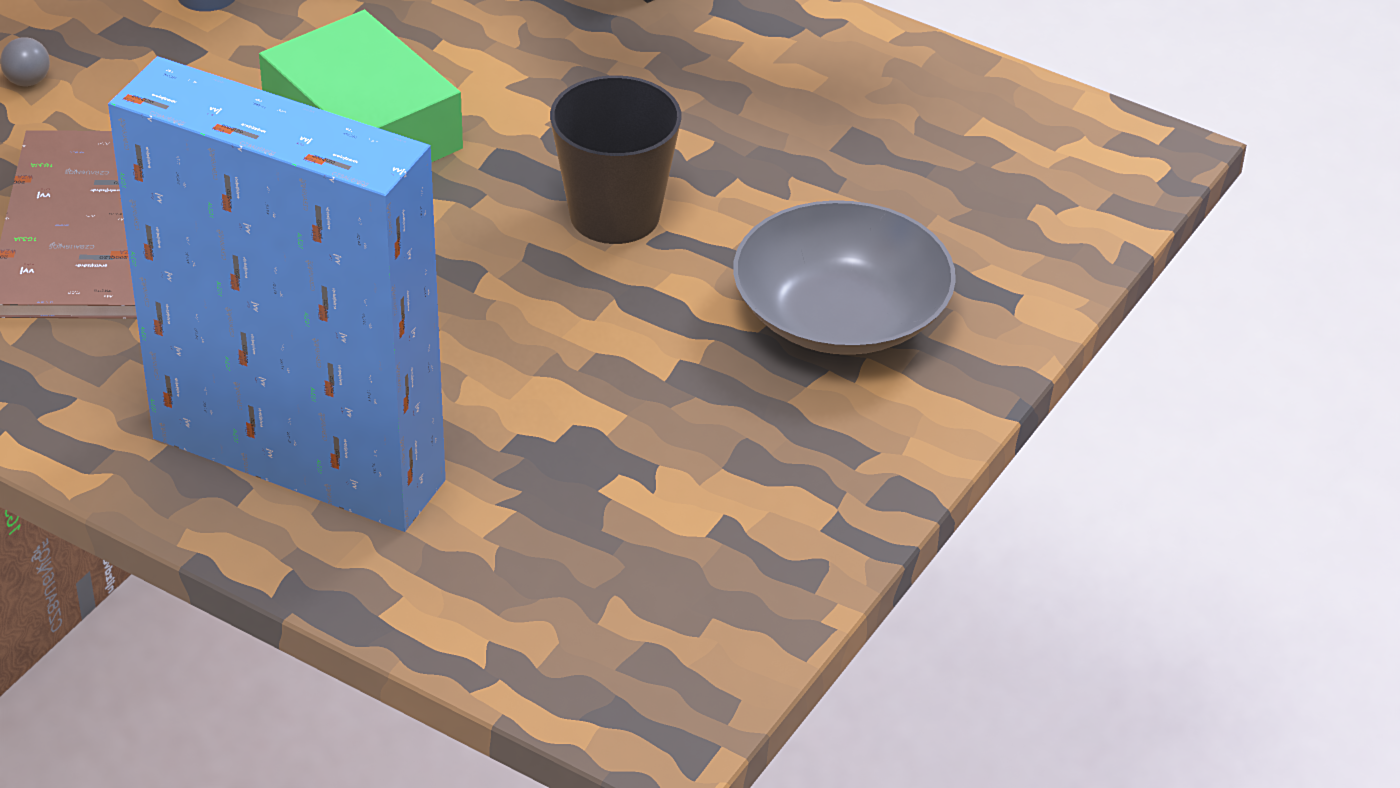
Looking at this photo, is the box near x=284, y=289 or the bowl near x=844, y=276 farther from where the picture was taken? The bowl
How far does the spot at pixel x=140, y=54 lie from the point of view of this shot? Measure in meters. 2.25 m
Let me know the depth of the ball near x=24, y=61. Measure in meters. 2.19 m
What's the depth of the spot at pixel x=254, y=413 in this frame? Measure in meters. 1.88 m
Quick one: depth of the spot at pixel x=852, y=279? Measure in meters. 2.08 m
Which of the spot at pixel x=1117, y=417 or the spot at pixel x=68, y=363 is the shorter distance from the camera? The spot at pixel x=68, y=363
